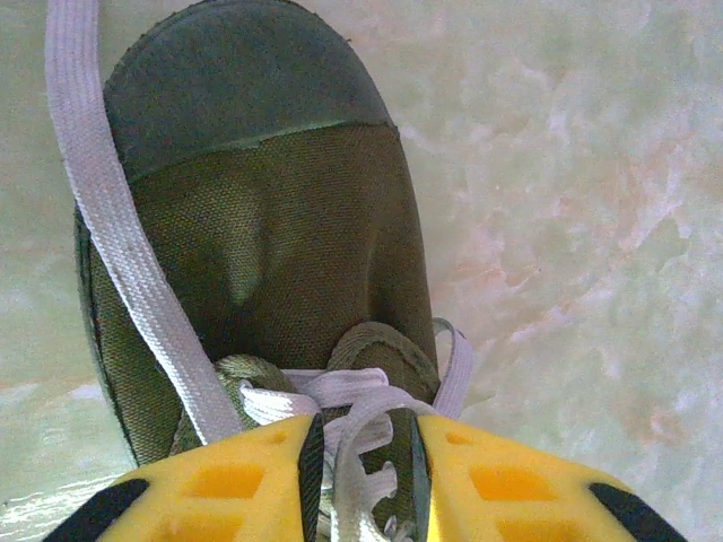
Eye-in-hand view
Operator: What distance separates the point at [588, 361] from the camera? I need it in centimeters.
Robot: 23.8 centimeters
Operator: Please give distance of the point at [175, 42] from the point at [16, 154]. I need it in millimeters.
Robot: 60 millimeters
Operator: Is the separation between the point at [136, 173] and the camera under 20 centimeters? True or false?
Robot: true
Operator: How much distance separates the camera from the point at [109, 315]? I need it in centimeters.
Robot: 11.0 centimeters
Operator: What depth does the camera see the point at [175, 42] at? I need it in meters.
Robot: 0.107 meters
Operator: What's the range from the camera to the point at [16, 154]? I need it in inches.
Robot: 4.9 inches
